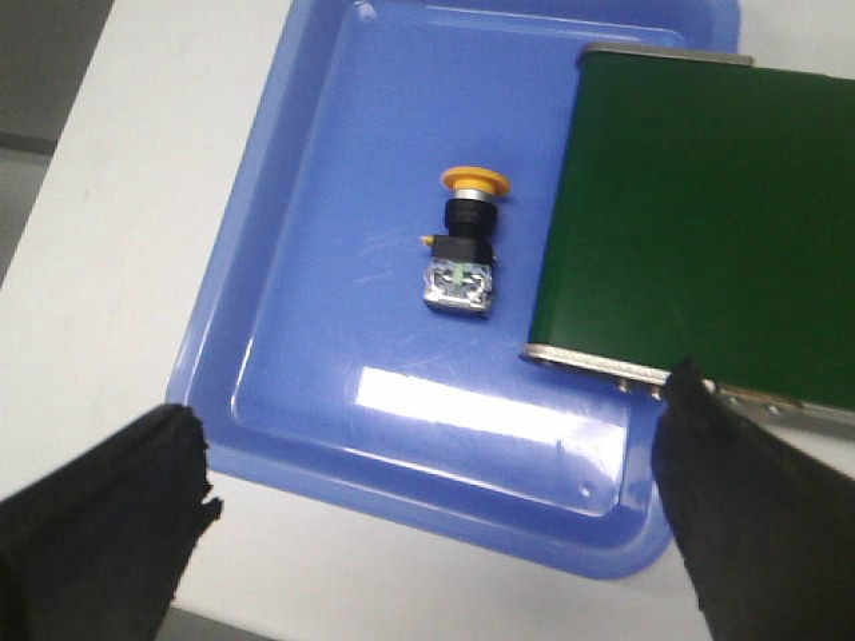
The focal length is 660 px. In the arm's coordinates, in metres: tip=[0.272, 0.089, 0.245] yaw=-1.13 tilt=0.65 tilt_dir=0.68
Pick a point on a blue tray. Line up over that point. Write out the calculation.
Blue tray: at (339, 393)
Spot straight below the gripper: (490, 479)
Gap right in the image ~ -0.083 m
Gap up in the image ~ 0.042 m
Image right, in the arm's axes = (cos(yaw), sin(yaw)) = (cos(-1.13), sin(-1.13)) = (0.427, -0.904)
Image up, in the arm's axes = (-sin(yaw), cos(yaw)) = (0.904, 0.427)
Move = gap right * image right + gap up * image up = -0.083 * (0.427, -0.904) + 0.042 * (0.904, 0.427) = (0.003, 0.093) m
Target = tip + move = (0.272, 0.089) + (0.003, 0.093) = (0.275, 0.182) m
Length of the move = sqrt(0.003**2 + 0.093**2) = 0.093 m
Lined up before the move (within 0.02 m)? 0.093 >= 0.02, so no
